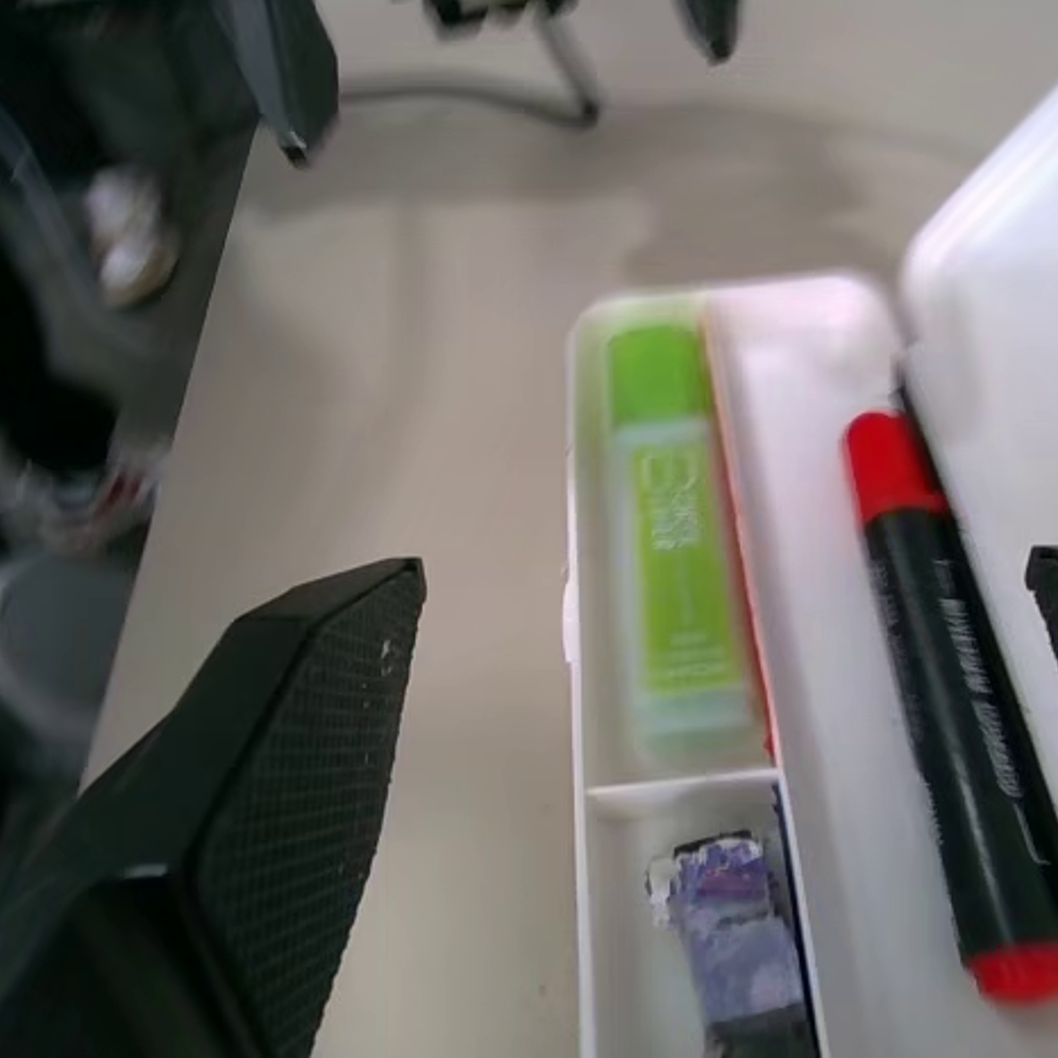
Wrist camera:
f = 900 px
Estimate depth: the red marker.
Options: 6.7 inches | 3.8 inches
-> 6.7 inches
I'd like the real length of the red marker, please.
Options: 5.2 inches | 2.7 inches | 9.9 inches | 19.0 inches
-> 5.2 inches
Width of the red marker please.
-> 0.8 inches.
